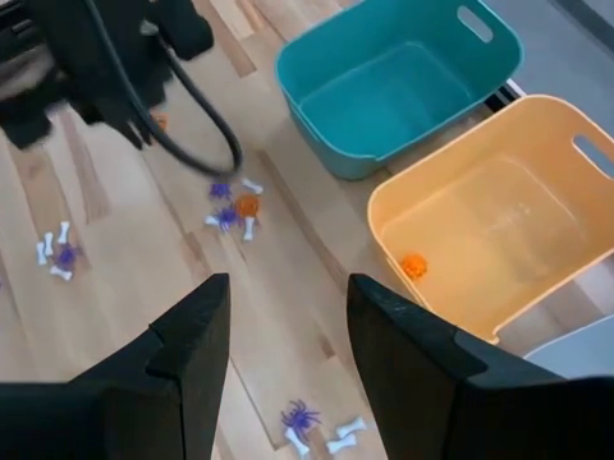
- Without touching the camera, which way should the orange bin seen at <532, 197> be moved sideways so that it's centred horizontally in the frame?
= left
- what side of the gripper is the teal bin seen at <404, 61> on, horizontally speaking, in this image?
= right
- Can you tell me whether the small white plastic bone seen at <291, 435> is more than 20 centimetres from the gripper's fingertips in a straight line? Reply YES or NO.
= YES.
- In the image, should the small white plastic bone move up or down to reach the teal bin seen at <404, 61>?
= up
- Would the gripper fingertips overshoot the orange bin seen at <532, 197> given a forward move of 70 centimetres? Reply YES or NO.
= YES.
